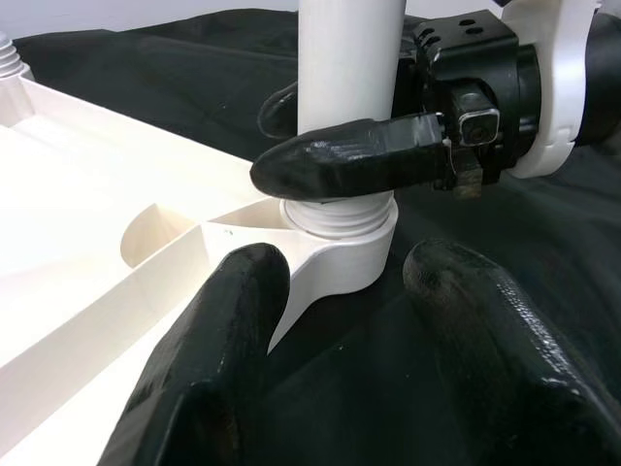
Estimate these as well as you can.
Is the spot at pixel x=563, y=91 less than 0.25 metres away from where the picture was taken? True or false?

True

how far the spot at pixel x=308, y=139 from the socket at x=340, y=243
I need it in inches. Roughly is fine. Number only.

2

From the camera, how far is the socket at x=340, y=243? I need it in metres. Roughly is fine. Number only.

0.17

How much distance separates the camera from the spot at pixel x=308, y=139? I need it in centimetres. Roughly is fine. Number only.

14

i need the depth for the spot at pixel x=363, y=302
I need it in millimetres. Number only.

204

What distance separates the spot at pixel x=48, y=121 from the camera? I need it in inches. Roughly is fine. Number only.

12

